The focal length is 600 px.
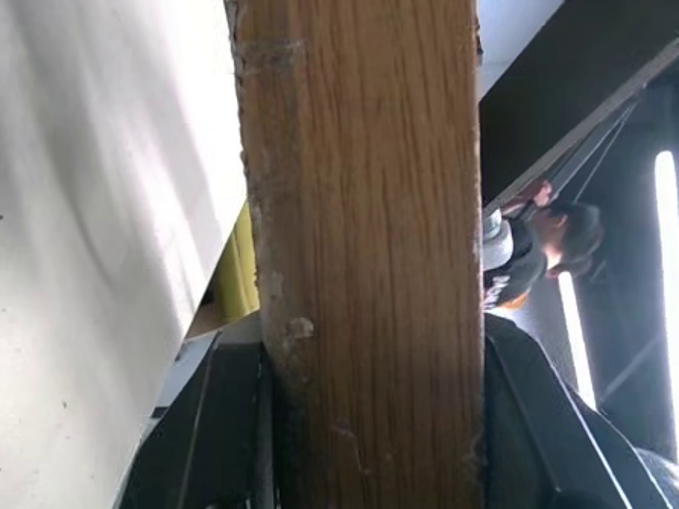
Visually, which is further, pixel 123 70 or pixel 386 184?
pixel 123 70

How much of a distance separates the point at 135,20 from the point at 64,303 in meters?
0.182

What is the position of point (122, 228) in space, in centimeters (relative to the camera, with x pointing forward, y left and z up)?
(27.7, 10.2, 1.2)

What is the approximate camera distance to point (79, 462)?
0.710 feet

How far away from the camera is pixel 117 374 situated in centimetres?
25.4

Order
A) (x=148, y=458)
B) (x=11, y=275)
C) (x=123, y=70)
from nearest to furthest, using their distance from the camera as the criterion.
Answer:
(x=148, y=458), (x=11, y=275), (x=123, y=70)

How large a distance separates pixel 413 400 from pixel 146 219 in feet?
0.864

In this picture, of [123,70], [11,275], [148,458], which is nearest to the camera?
[148,458]

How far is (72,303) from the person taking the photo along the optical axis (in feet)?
0.742

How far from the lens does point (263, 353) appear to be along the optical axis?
0.075m

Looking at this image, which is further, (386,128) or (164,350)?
(164,350)

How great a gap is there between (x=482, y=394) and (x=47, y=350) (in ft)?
0.604

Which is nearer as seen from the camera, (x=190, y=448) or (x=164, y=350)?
(x=190, y=448)

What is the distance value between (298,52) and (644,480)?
0.058 m

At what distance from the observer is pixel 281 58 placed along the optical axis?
6.7 cm

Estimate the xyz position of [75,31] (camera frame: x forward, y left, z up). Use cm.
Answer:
(25.5, 11.3, 9.5)

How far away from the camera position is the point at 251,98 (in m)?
0.069

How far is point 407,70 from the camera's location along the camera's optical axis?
0.068 m

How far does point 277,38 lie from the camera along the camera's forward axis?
0.067 meters

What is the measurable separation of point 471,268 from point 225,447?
0.033 m

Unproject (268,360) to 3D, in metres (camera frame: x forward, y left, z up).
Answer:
(0.074, 0.009, -0.013)

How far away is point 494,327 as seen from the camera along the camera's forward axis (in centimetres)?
7.9
